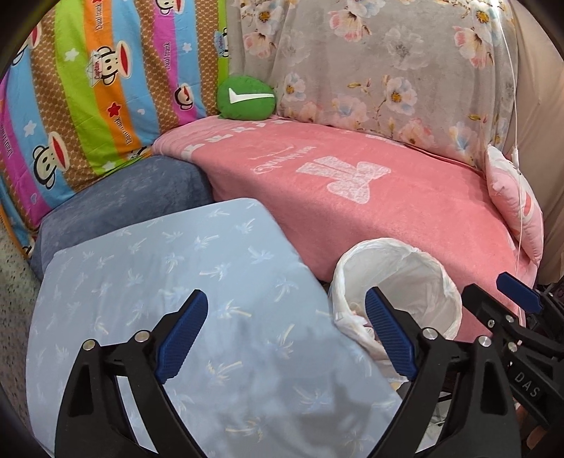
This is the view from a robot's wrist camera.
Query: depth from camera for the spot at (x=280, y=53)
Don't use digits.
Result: Eighty-nine centimetres.
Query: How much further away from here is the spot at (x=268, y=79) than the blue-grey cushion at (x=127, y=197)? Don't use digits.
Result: Forty-eight centimetres.
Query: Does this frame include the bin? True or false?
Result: True.
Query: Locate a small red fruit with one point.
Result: Can't see any small red fruit.
